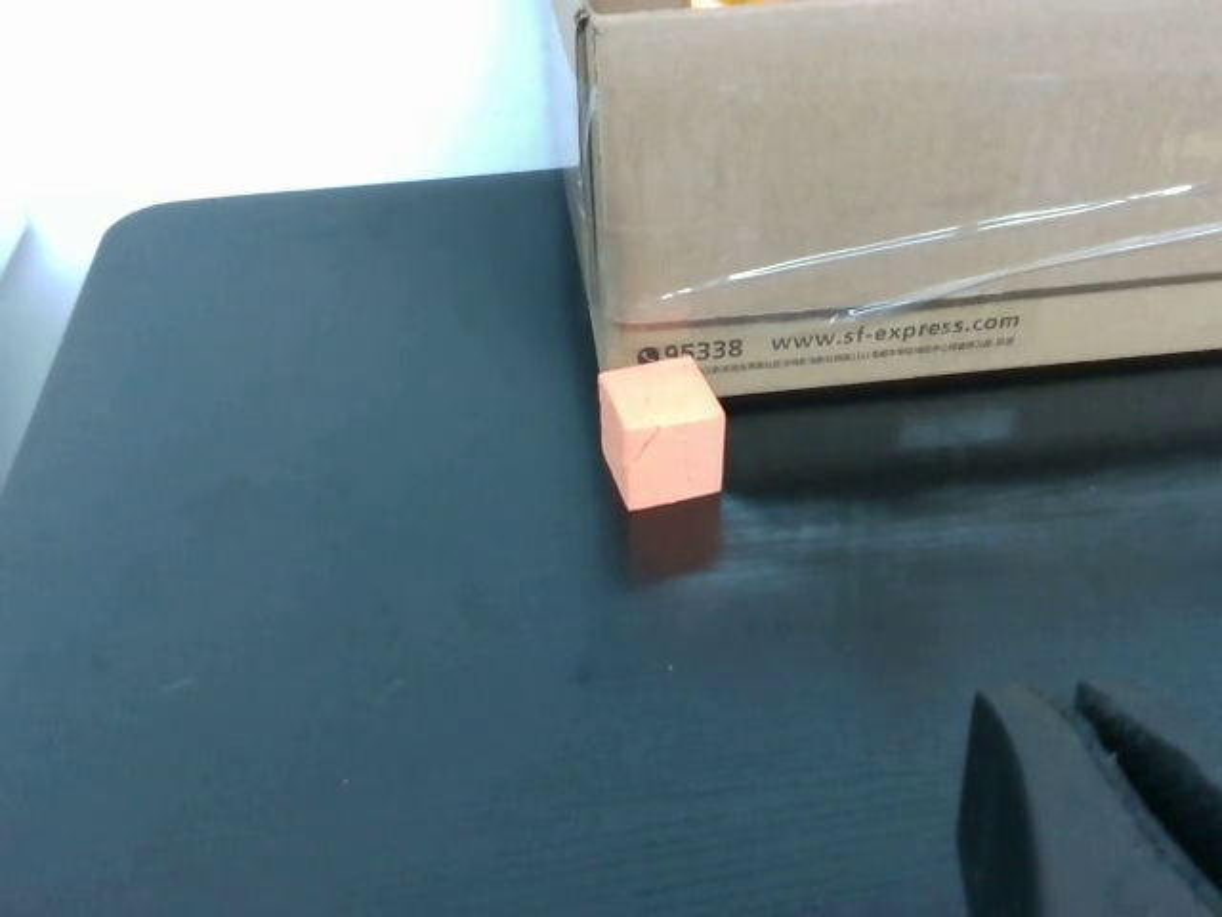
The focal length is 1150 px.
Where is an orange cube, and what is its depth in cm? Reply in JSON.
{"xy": [661, 434], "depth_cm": 38.3}
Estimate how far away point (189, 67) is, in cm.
60.7
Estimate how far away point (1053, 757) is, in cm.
9.4
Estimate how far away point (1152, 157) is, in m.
0.388
